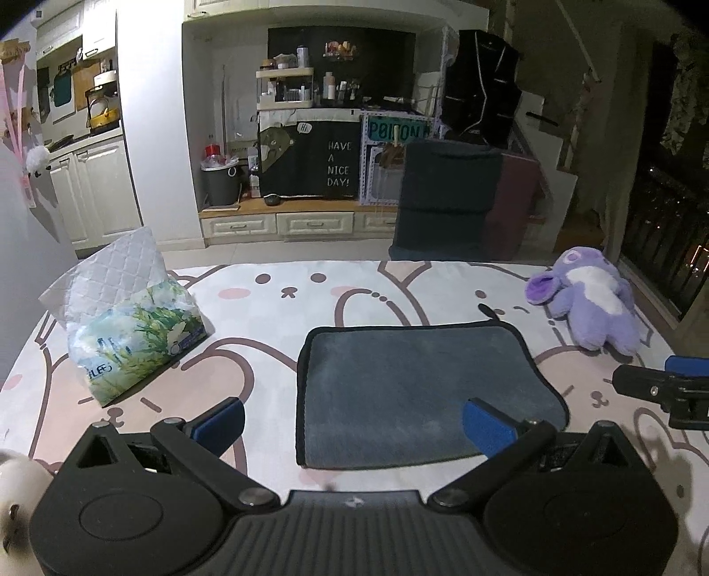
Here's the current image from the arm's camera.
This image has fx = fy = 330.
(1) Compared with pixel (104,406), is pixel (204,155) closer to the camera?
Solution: nope
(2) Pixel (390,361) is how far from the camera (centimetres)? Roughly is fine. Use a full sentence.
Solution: The camera depth at pixel (390,361) is 39 cm.
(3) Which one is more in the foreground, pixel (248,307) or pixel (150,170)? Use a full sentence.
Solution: Of pixel (248,307) and pixel (150,170), the lower depth value goes to pixel (248,307).
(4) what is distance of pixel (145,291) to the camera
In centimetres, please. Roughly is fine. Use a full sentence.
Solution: The distance between the lens and pixel (145,291) is 33 cm.
